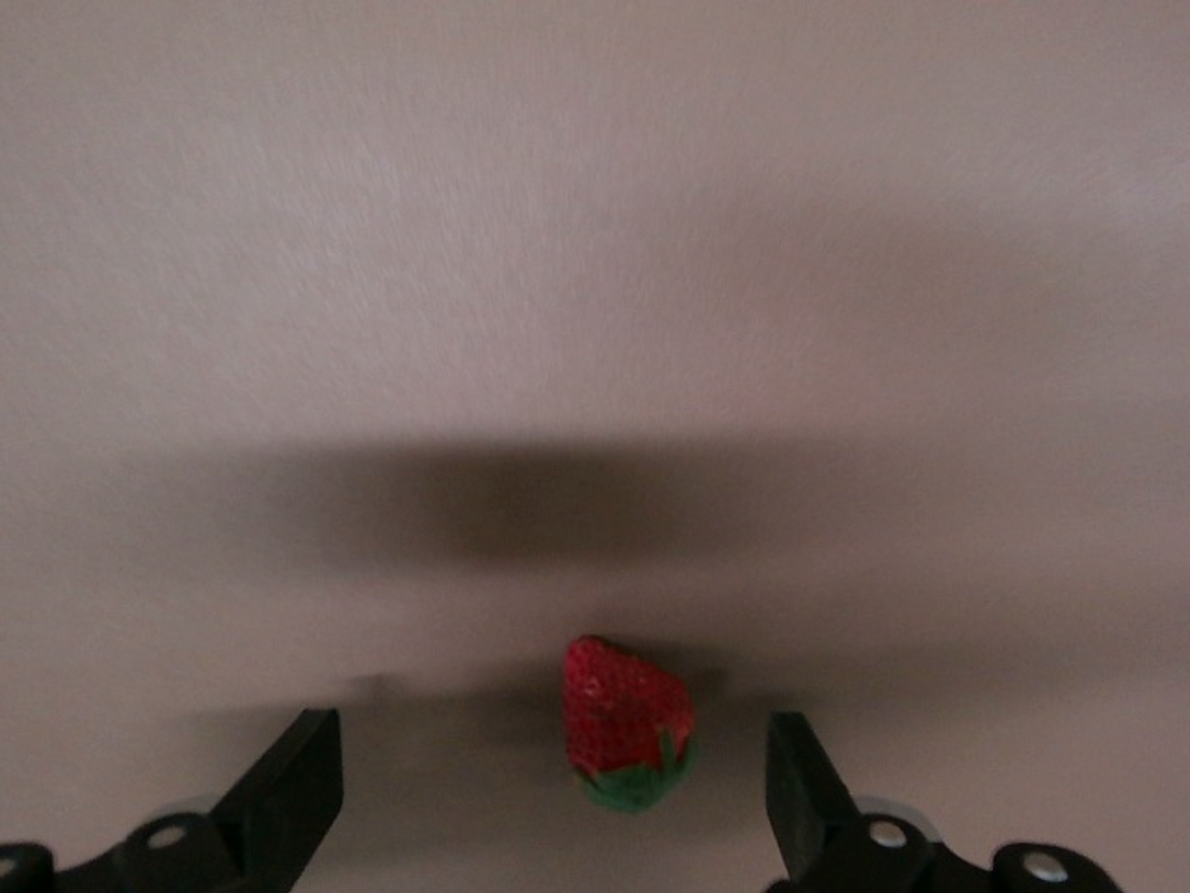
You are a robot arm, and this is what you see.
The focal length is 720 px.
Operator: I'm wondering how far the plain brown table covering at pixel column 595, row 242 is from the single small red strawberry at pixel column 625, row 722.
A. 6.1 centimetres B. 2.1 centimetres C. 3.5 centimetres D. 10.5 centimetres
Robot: D. 10.5 centimetres
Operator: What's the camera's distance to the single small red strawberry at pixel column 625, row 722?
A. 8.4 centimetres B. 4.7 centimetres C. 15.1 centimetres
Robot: C. 15.1 centimetres
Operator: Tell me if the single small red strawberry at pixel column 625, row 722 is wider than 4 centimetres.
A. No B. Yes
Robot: A. No
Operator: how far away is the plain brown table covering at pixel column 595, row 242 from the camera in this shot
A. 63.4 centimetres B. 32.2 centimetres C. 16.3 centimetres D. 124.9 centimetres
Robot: C. 16.3 centimetres
